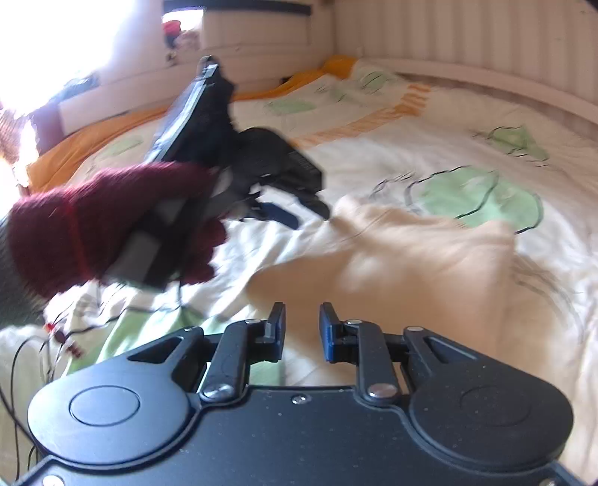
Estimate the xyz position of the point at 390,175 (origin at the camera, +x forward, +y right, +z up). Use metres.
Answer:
(0.474, 0.159, 0.125)

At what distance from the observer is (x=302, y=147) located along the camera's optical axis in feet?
2.006

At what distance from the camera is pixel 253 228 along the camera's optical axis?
0.337 meters

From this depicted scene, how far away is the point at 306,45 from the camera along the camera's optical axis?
105.0 cm

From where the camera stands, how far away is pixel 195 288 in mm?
250

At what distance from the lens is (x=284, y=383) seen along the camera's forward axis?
0.169 m

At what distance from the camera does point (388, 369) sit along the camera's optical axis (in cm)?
6.3

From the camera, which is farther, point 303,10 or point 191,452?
point 303,10

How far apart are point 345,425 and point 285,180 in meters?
0.191

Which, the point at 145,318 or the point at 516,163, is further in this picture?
the point at 516,163

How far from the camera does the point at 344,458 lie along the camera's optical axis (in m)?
0.038

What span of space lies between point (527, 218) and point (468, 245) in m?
0.208

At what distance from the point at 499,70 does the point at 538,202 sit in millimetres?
782

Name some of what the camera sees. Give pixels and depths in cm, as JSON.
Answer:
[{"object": "white slatted wall", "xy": [467, 33], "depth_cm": 70.7}]

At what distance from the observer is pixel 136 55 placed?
60.8 cm

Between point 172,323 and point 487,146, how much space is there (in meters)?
0.795

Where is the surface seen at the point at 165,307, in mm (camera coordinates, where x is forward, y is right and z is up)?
(231, -126, -58)

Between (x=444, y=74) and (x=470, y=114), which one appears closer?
(x=470, y=114)
